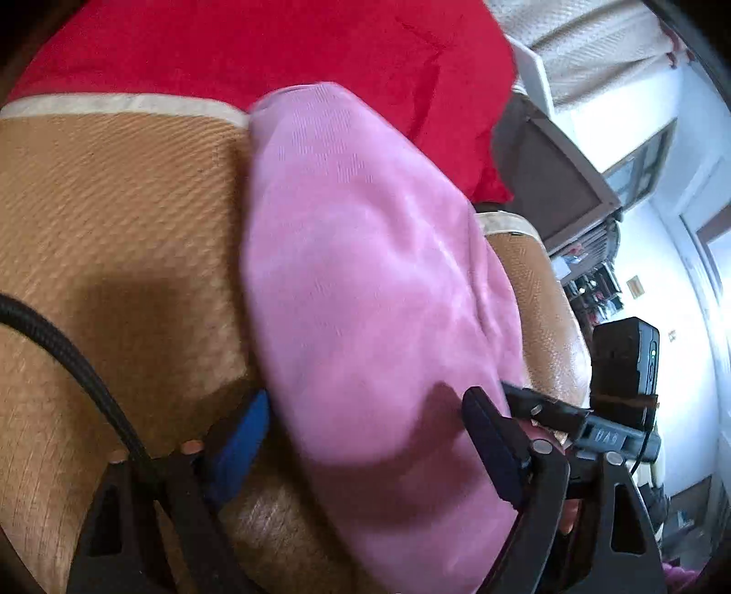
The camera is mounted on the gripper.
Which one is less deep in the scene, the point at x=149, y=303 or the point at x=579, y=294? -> point at x=149, y=303
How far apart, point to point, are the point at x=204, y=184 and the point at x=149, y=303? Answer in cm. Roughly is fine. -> 10
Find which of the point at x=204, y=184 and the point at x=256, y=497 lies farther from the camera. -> point at x=204, y=184
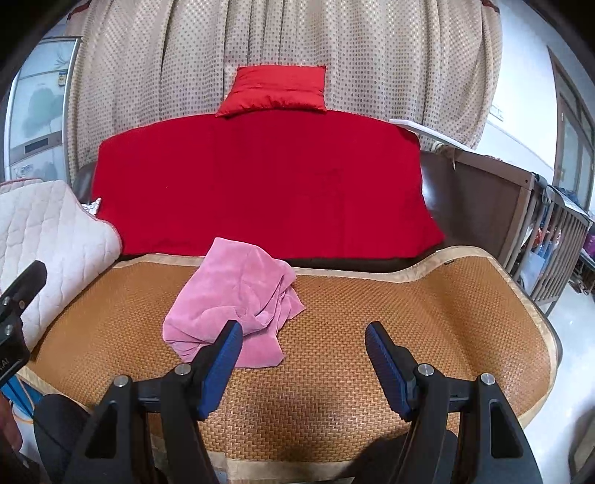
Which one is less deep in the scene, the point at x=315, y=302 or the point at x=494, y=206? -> point at x=315, y=302
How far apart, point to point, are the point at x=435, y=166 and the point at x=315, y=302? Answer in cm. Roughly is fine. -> 71
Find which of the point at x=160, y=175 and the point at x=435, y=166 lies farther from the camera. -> point at x=435, y=166
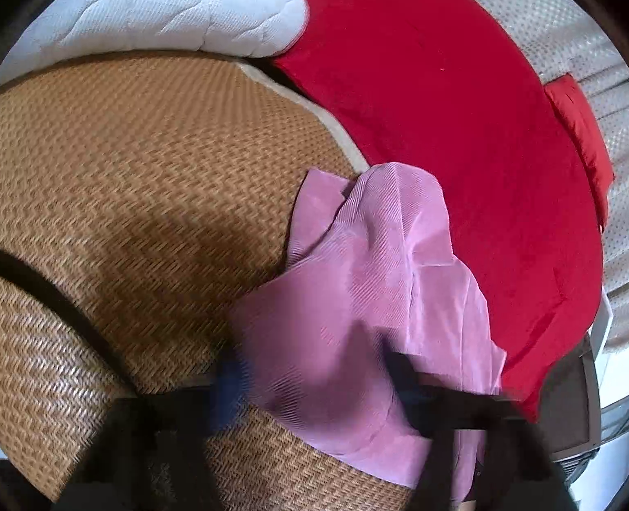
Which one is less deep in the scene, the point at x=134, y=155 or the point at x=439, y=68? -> point at x=134, y=155
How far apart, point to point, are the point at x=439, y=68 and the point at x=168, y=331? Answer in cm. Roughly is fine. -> 49
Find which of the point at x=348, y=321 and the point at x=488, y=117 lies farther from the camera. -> point at x=488, y=117
